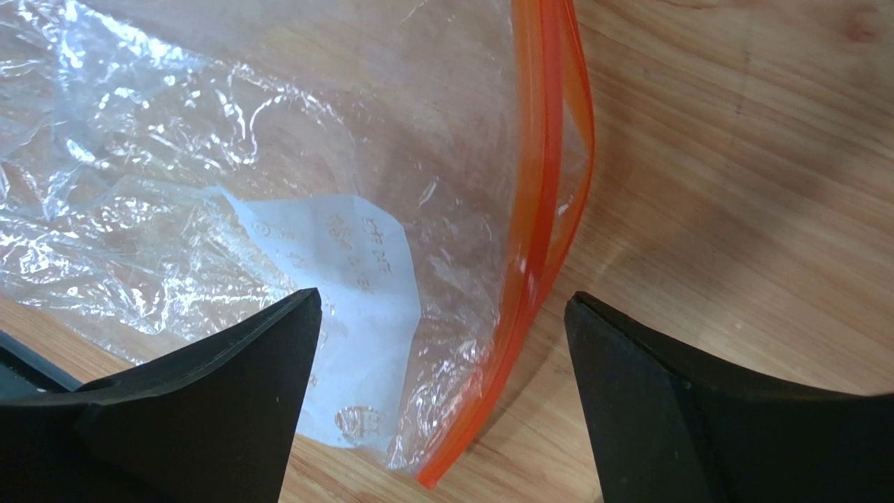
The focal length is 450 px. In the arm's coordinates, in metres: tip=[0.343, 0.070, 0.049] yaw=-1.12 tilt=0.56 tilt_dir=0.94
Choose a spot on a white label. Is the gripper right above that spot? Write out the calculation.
White label: pixel (357, 314)
Where the gripper would land: (464, 261)
Gap right in the image ≈ -0.049 m
Gap up in the image ≈ -0.032 m
Image right, in the arm's axes = (cos(yaw), sin(yaw)) = (cos(-1.12), sin(-1.12)) = (0.436, -0.900)
Image up, in the arm's axes = (-sin(yaw), cos(yaw)) = (0.900, 0.436)
Move = gap right × image right + gap up × image up = -0.049 × (0.436, -0.900) + (-0.032) × (0.900, 0.436) = (-0.050, 0.030) m
Target = tip + move = (0.343, 0.070) + (-0.050, 0.030) = (0.293, 0.100) m
Distance to move = √((-0.050)² + 0.030²) = 0.058 m
Lined up (within 0.02 m)? 0.058 ≥ 0.02, so no
